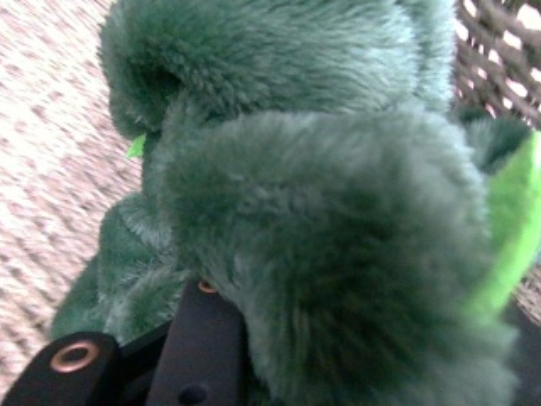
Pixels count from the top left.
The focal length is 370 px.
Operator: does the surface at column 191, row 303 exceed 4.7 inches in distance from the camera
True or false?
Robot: false
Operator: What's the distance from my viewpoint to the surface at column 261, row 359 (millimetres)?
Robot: 66 millimetres from the camera.
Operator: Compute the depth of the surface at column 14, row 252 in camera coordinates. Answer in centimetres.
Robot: 16.5 centimetres from the camera.
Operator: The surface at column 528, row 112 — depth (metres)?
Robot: Depth: 0.122 metres.
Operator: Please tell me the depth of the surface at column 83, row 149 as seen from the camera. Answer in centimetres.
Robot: It's about 16.8 centimetres away.
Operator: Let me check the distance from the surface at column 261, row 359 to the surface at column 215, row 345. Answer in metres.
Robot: Around 0.009 metres, point to point.
